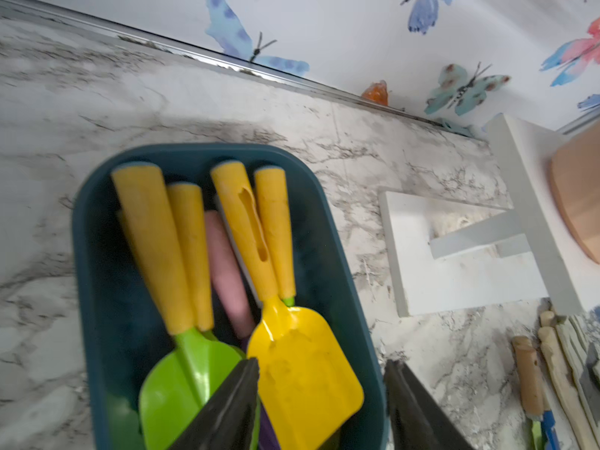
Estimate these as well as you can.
Prompt: Is the spot at pixel (510, 222) in front of the spot at pixel (69, 380), as seen from the camera?
Response: no

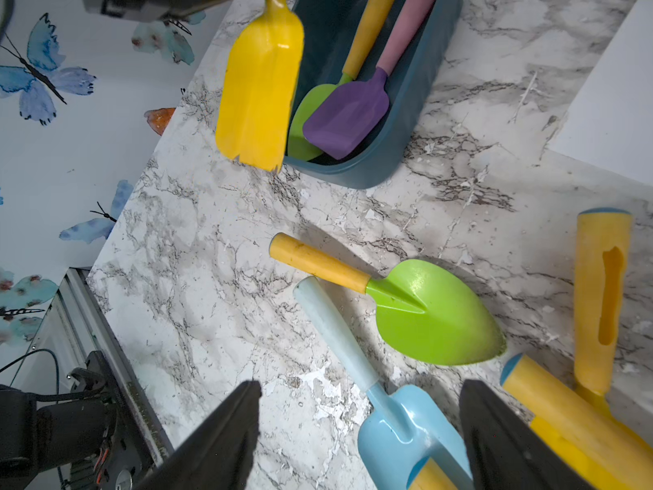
Prompt: Is the spot at pixel (38, 35) in front of the spot at pixel (545, 32), as seen from the camera?
Response: no

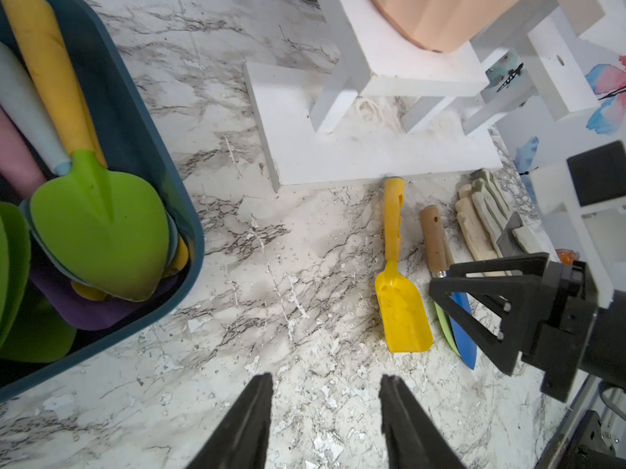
Prompt: Is the spot at pixel (522, 223) in front of the spot at pixel (163, 165), as seen from the camera?
Response: no

